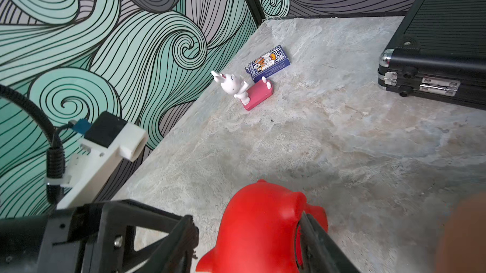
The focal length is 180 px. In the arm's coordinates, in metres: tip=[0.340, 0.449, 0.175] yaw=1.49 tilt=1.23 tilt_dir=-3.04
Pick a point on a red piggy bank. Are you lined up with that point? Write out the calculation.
Red piggy bank: at (259, 235)
Spot straight below the gripper: (283, 246)
Gap right in the picture ≈ -0.019 m
Gap up in the picture ≈ 0.008 m
Picture right, in the arm's axes = (cos(yaw), sin(yaw)) = (cos(1.49), sin(1.49)) = (0.081, 0.997)
Picture up, in the arm's axes = (-sin(yaw), cos(yaw)) = (-0.997, 0.081)
Move = gap right · picture right + gap up · picture up = -0.019 · (0.081, 0.997) + 0.008 · (-0.997, 0.081) = (-0.010, -0.018) m
Target = tip + move = (0.340, 0.449) + (-0.010, -0.018) = (0.330, 0.431) m
Distance to move = √((-0.010)² + (-0.018)²) = 0.021 m
Lined up (within 0.02 m)? 0.021 ≥ 0.02, so no
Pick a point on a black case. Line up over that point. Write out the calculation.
Black case: at (441, 45)
Spot straight below the gripper: (283, 246)
Gap right in the picture ≈ 0.205 m
Gap up in the picture ≈ 0.177 m
Picture right, in the arm's axes = (cos(yaw), sin(yaw)) = (cos(1.49), sin(1.49)) = (0.081, 0.997)
Picture up, in the arm's axes = (-sin(yaw), cos(yaw)) = (-0.997, 0.081)
Move = gap right · picture right + gap up · picture up = 0.205 · (0.081, 0.997) + 0.177 · (-0.997, 0.081) = (-0.160, 0.219) m
Target = tip + move = (0.340, 0.449) + (-0.160, 0.219) = (0.180, 0.668) m
Distance to move = √((-0.160)² + 0.219²) = 0.271 m
Lined up before moving (within 0.02 m)? 0.271 ≥ 0.02, so no
